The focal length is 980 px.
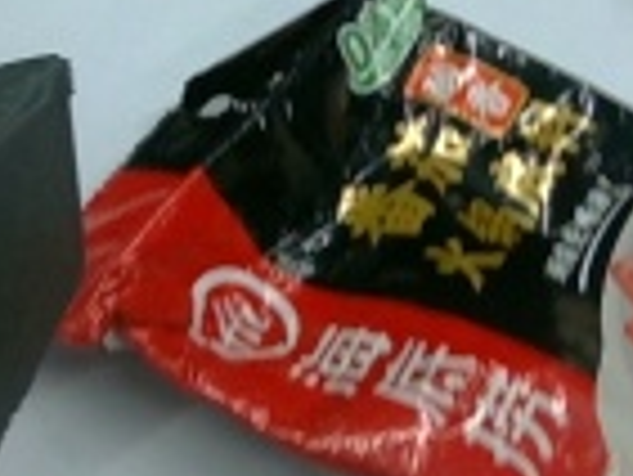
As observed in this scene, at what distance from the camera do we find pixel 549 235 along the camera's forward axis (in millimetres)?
243

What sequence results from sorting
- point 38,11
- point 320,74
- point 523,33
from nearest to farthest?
point 320,74
point 38,11
point 523,33

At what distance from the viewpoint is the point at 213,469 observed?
21.8 centimetres

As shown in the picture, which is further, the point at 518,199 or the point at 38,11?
the point at 38,11

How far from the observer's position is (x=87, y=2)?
11.99 inches

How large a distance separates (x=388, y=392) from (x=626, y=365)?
0.171 ft

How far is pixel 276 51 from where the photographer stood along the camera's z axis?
26.3cm

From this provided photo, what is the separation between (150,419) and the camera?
0.223 metres

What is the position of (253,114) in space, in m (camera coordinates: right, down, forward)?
(-0.015, -0.031, 0.241)

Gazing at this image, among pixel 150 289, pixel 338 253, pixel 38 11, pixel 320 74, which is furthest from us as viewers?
pixel 38 11

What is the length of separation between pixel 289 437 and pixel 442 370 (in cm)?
3.4

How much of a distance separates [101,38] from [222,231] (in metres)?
0.101

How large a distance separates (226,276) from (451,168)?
70mm

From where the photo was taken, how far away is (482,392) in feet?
0.646

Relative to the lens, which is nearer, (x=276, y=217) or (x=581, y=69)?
(x=276, y=217)

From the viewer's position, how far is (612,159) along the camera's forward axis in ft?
0.847

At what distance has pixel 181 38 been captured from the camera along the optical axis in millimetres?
300

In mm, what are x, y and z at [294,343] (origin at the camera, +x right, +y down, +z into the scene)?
(-5, 23, 217)

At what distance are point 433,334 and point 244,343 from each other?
4.1 cm

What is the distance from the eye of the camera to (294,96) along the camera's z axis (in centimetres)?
25.0

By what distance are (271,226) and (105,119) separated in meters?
0.070

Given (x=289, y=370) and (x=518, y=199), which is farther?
(x=518, y=199)

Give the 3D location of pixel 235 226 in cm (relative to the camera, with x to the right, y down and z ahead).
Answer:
(-1.9, -0.3, 22.9)
